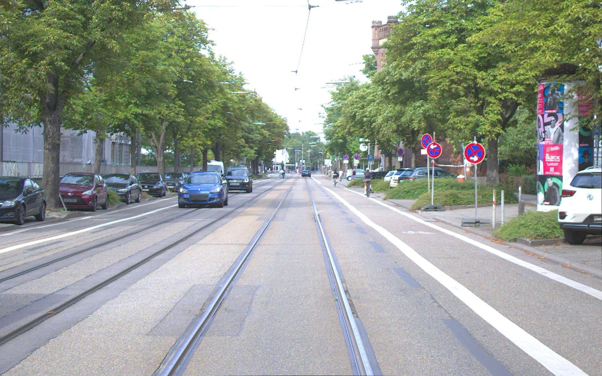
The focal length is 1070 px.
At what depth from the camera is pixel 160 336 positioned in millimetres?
9756

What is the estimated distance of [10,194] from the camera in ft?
103

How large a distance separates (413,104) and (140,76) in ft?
89.2

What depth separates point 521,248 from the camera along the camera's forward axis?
22184 millimetres

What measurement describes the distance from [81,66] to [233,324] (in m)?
28.3

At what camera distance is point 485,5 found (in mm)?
42358

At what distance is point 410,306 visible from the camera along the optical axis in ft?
39.2

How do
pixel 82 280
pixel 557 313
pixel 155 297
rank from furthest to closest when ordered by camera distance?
pixel 82 280, pixel 155 297, pixel 557 313

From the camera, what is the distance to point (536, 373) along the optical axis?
320 inches

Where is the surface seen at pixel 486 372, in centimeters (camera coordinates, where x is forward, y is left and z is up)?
(822, -143, -143)

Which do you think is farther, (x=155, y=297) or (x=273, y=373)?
(x=155, y=297)

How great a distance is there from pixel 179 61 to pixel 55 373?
50.2m

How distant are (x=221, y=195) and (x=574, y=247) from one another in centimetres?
2304

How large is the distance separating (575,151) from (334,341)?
2097 centimetres

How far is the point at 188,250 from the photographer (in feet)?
65.5

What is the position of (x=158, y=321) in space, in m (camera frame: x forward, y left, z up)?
(10.59, 1.39, -1.35)

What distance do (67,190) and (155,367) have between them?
3040cm

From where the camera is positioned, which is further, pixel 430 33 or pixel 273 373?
pixel 430 33

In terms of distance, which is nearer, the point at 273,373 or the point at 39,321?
the point at 273,373

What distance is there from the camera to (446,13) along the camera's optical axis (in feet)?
142

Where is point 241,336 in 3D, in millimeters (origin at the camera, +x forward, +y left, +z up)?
(9857, 528, -1390)

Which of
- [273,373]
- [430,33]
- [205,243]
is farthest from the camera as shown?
[430,33]

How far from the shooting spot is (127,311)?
1136cm
